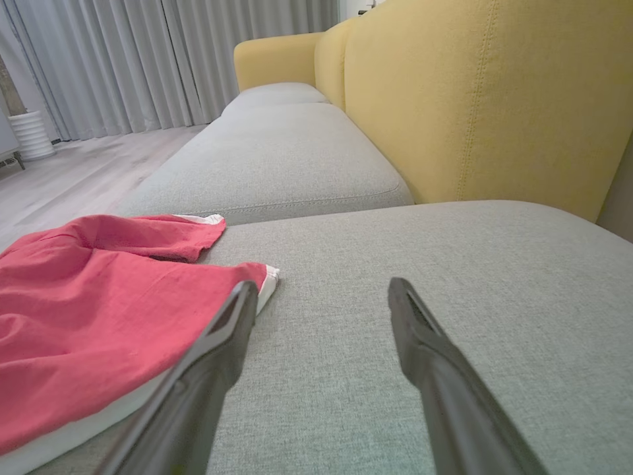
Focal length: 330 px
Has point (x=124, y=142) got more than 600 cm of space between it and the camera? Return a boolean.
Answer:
false
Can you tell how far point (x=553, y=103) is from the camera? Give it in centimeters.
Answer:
46.8 cm
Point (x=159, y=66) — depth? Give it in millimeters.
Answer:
3125 mm
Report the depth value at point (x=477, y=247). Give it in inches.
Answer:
12.1 in
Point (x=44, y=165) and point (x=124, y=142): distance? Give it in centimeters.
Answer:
66.4 cm
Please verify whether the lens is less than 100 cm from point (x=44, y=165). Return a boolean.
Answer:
false
